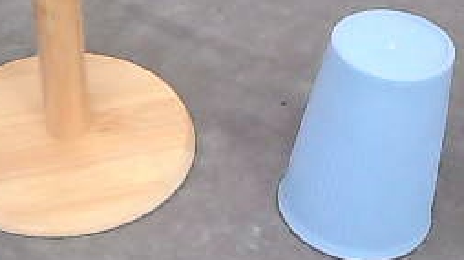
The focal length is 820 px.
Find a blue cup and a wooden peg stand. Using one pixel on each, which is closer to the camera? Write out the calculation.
Blue cup: pixel (357, 189), depth ~ 39.8 cm
Wooden peg stand: pixel (64, 140), depth ~ 46.1 cm
Comparison: 39.8 < 46.1
Closer: blue cup
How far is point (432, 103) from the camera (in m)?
0.37
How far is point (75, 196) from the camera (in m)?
0.44
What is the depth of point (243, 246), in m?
0.43
